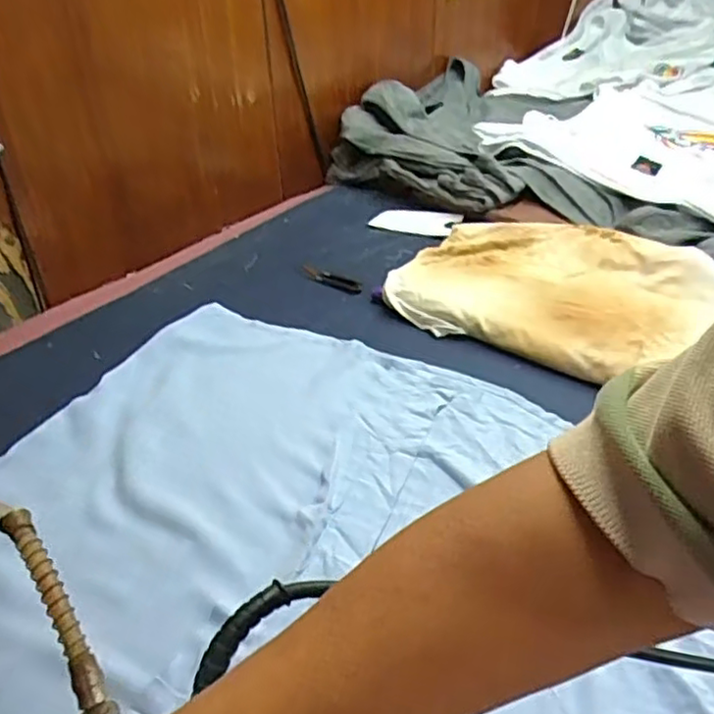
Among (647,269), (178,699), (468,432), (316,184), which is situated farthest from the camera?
(316,184)

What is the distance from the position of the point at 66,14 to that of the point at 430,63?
86.4 cm

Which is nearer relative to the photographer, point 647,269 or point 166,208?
point 647,269

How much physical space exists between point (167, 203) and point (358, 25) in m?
0.59

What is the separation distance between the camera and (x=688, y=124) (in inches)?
45.63

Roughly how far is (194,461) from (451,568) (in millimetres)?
407

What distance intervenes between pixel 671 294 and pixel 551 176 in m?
0.28

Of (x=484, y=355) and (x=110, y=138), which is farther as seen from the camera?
(x=110, y=138)

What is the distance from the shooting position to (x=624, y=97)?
1195 millimetres

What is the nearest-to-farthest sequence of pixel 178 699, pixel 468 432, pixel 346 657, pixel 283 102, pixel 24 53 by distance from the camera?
pixel 346 657
pixel 178 699
pixel 468 432
pixel 24 53
pixel 283 102

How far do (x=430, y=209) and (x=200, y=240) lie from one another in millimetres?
334

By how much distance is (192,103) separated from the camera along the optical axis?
0.90 m

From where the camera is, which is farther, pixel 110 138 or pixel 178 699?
pixel 110 138

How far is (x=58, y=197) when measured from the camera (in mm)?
790

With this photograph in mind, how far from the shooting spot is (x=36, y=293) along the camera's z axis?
0.81 metres

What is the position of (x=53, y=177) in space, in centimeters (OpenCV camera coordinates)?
(-34.8, -20.7, 77.4)

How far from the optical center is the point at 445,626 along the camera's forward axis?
0.22 m

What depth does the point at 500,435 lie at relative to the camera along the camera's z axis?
0.61 m

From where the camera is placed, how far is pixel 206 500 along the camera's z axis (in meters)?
0.55

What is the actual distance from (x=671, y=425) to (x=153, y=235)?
2.675 feet

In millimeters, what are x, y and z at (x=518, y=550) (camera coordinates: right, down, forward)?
(52, 63, 219)

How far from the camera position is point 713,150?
1.06 metres

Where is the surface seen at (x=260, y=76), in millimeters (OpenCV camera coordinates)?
(-138, -399, 963)
